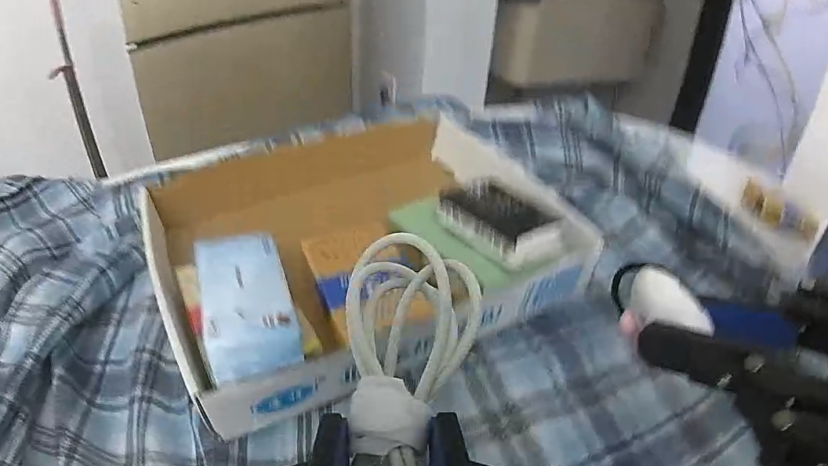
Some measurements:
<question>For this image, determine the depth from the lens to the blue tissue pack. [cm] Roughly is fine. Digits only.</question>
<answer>20</answer>
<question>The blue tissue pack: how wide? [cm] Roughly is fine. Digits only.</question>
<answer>4</answer>
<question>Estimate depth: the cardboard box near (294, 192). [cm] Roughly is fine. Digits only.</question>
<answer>35</answer>
